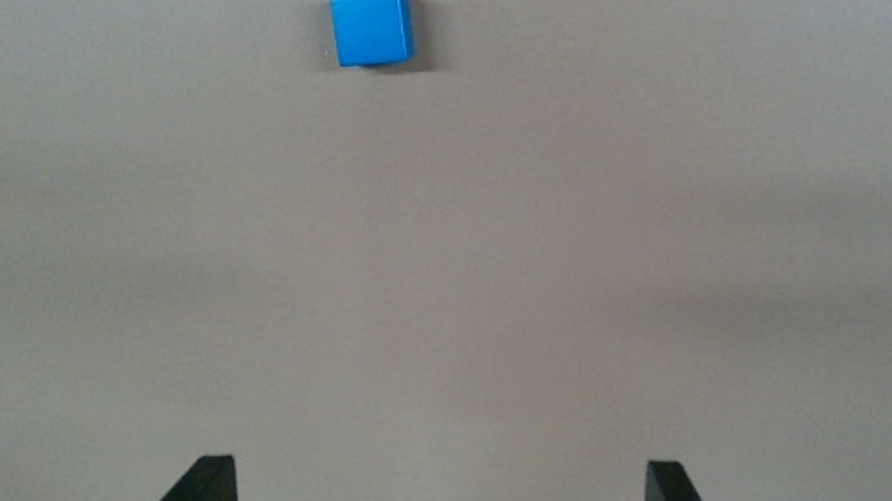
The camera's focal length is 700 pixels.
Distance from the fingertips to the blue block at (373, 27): 15.1 inches.
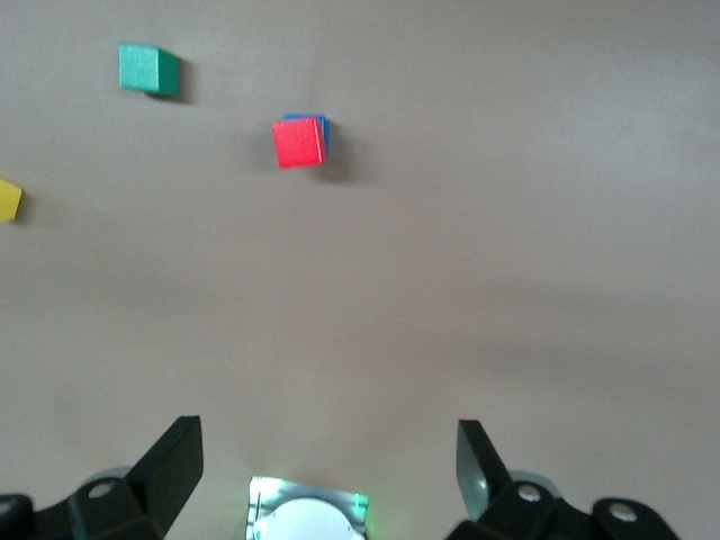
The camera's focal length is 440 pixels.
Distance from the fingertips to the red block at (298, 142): 15.1 inches.
